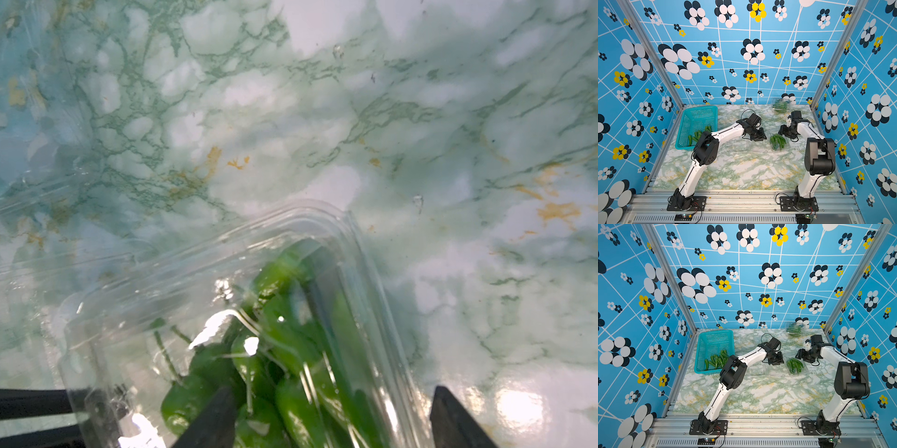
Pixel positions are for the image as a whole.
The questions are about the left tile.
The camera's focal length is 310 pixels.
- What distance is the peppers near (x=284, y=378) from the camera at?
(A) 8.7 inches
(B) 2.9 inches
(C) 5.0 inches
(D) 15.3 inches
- C
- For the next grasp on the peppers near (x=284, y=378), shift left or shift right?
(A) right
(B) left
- B
